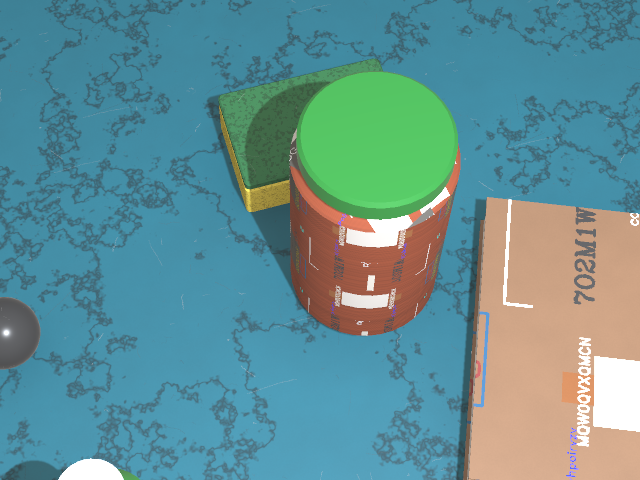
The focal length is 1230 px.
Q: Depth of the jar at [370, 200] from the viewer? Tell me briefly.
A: Roughly 57 cm from the viewpoint.
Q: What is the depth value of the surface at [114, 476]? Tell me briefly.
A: The depth is 52 cm.
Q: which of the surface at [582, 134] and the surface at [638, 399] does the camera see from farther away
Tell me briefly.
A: The surface at [582, 134].
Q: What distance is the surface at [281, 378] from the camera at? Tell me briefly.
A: That's 69 cm.
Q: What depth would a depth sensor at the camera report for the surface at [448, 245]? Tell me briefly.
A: Looks like 73 cm.
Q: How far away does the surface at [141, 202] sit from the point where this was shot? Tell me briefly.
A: Close to 74 cm.
